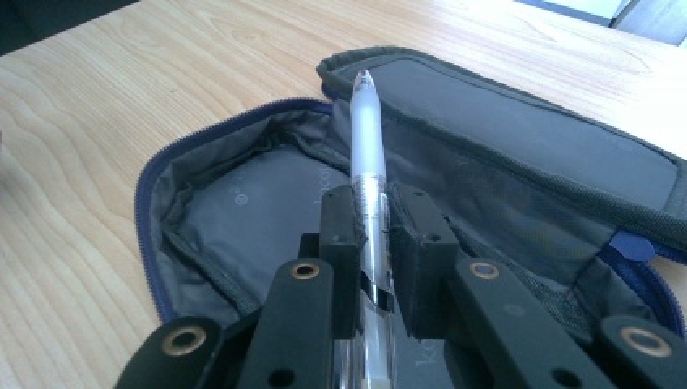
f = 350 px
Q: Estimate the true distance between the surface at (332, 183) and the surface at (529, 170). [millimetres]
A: 98 mm
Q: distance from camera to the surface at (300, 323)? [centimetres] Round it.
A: 6 cm
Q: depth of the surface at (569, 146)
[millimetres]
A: 170 mm
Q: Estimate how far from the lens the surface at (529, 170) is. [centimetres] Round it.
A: 15 cm
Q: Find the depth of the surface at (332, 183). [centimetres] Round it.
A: 20 cm
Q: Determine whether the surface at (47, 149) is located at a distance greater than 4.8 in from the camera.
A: Yes
